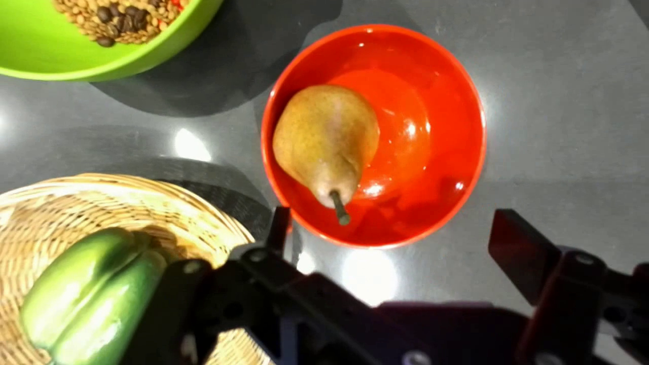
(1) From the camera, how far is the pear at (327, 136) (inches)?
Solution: 7.6 in
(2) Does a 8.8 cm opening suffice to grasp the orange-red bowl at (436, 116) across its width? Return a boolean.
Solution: false
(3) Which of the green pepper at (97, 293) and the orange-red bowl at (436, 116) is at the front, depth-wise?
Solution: the green pepper
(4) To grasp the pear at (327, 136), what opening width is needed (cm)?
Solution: 5.8 cm
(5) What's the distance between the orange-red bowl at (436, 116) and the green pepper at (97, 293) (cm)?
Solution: 24.7 cm
